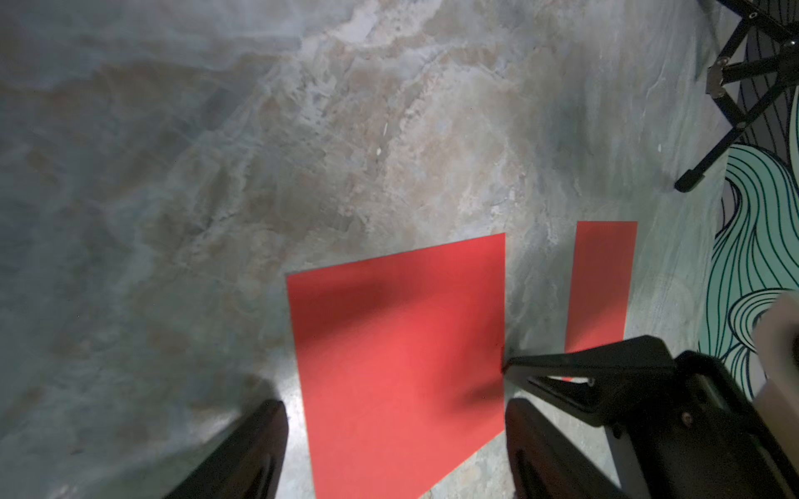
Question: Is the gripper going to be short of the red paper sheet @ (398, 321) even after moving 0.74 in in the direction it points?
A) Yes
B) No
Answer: A)

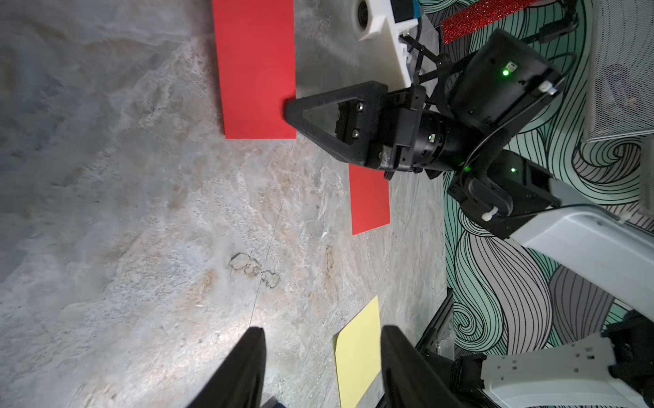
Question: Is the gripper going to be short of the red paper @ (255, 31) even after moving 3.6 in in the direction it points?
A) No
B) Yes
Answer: B)

